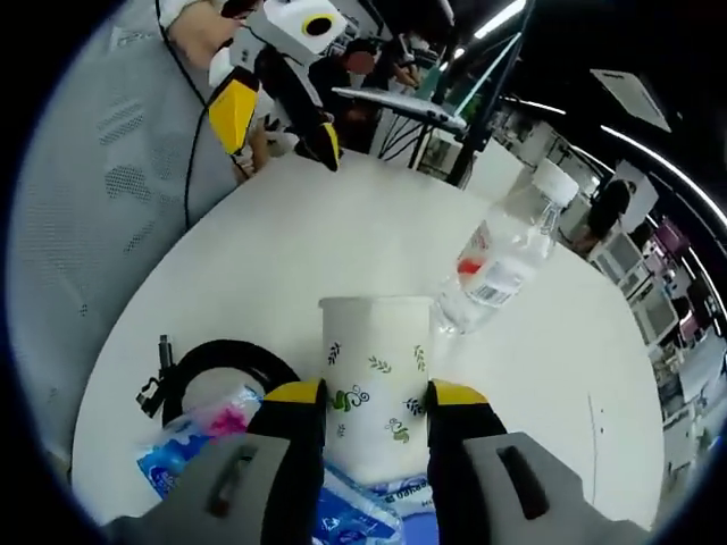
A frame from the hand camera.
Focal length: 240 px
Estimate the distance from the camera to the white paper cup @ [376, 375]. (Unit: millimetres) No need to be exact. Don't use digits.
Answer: Ninety-three millimetres.
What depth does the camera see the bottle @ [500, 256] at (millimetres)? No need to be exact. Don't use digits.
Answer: One hundred forty-eight millimetres.
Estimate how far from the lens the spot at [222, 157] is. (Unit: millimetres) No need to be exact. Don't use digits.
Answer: Two hundred sixty-three millimetres.
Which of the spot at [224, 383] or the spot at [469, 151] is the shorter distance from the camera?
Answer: The spot at [224, 383].
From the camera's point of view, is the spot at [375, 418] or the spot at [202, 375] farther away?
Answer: The spot at [202, 375].
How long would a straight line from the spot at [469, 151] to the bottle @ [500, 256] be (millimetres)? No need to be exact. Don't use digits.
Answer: Four hundred ninety-six millimetres.
